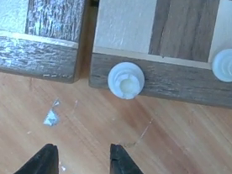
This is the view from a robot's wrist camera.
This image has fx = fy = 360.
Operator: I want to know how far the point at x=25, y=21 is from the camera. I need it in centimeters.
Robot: about 18.1 cm
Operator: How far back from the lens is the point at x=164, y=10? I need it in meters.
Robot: about 0.179 m
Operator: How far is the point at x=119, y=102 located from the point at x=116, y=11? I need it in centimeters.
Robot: about 5.7 cm
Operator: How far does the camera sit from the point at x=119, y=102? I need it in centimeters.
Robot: about 21.2 cm
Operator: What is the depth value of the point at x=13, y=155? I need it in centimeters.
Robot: about 21.9 cm
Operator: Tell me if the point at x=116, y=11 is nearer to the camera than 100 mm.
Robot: no
